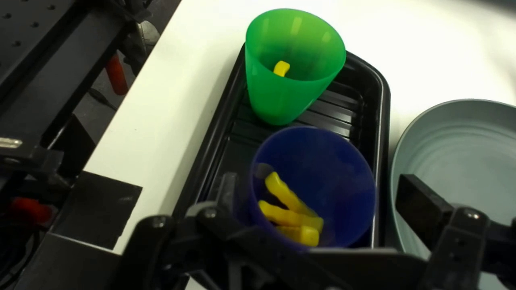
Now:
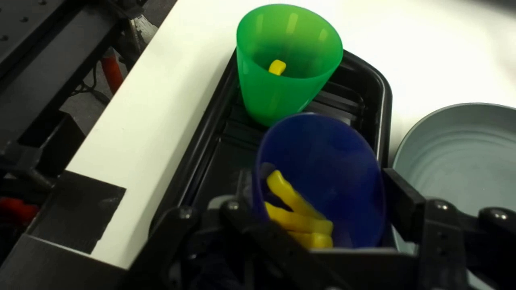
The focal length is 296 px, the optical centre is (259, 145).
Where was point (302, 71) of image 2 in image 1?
[305, 70]
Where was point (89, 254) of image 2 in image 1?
[111, 250]
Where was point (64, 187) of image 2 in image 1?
[82, 187]
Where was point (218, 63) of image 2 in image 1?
[224, 62]
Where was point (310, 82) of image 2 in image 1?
[315, 84]
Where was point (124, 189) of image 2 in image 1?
[140, 188]
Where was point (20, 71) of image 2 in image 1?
[33, 75]
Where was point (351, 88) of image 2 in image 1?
[352, 86]
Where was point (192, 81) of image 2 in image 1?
[199, 82]
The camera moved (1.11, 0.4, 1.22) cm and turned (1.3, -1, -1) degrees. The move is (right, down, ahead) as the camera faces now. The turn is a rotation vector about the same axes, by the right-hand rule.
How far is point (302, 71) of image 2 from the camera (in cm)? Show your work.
Match in image 1: (305, 70)
Lens distortion: small
With the camera's turn undone = (305, 70) rotated by (-1.3, 1, 1) degrees = (311, 78)
Parallax in x = 311 - 302 = 9 px, too small to triangulate
Estimated depth: about 26.0 cm
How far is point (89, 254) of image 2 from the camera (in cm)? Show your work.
Match in image 1: (111, 250)
Lens distortion: small
With the camera's turn undone = (111, 250) rotated by (-1.3, 1, 1) degrees = (114, 254)
Parallax in x = 114 - 89 = 25 px
Pixels from centre = 114 - 259 = -145 px
Depth = (focal length * move right - pixels from centre * move ahead) / parallax = (296 * 1.11 - (-145) * 1.22) / 25 = (328.56 - (-176.9)) / 25 = 505.46 / 25 = 20.2 cm
